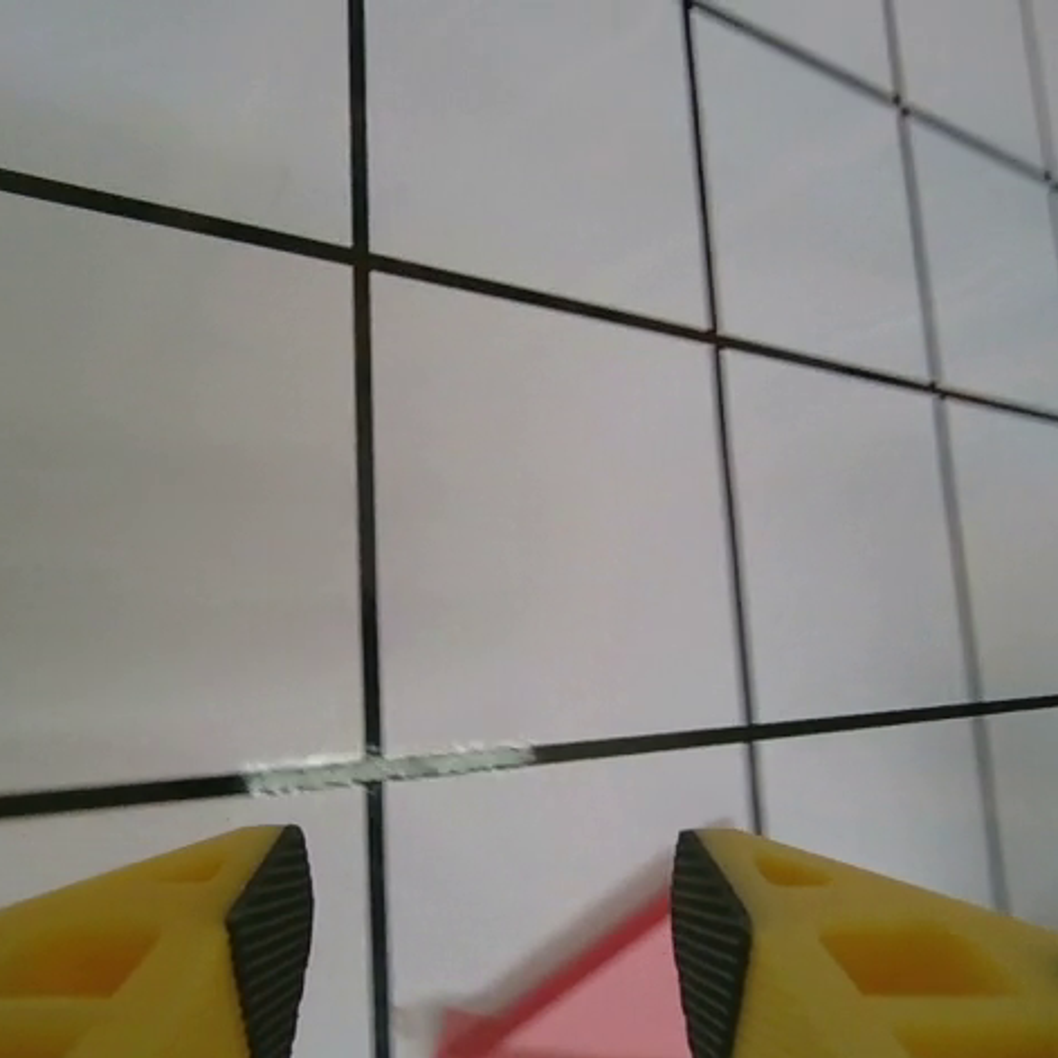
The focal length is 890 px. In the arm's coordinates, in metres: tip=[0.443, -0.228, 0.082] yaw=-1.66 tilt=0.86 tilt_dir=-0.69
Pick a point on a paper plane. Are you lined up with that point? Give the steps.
Paper plane: at (585, 1016)
Going straight down, the gripper lands at: (263, 818)
Gap right in the picture ≈ 0.070 m
Gap up in the picture ≈ -0.041 m
Picture right, in the arm's axes = (cos(yaw), sin(yaw)) = (cos(-1.66), sin(-1.66)) = (-0.089, -0.996)
Picture up, in the arm's axes = (-sin(yaw), cos(yaw)) = (0.996, -0.089)
Move = gap right · picture right + gap up · picture up = 0.070 · (-0.089, -0.996) + (-0.041) · (0.996, -0.089) = (-0.047, -0.066) m
Goal = tip + move = (0.443, -0.228) + (-0.047, -0.066) = (0.396, -0.294) m
Length of the move = √((-0.047)² + (-0.066)²) = 0.081 m
Lined up (within 0.02 m)? 0.081 ≥ 0.02, so no
